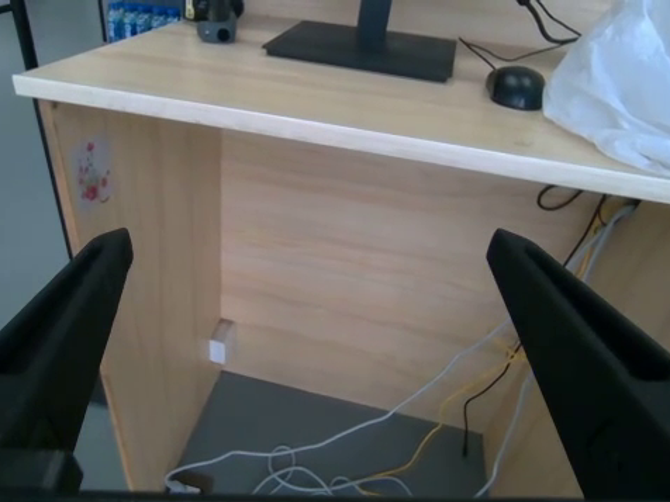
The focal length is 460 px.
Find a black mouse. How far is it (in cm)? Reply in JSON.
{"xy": [515, 83], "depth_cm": 44.3}
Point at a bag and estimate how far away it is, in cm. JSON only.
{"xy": [638, 90], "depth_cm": 34.5}
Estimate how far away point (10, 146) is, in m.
2.26
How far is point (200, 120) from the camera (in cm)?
40.9
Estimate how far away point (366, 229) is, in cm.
88.1
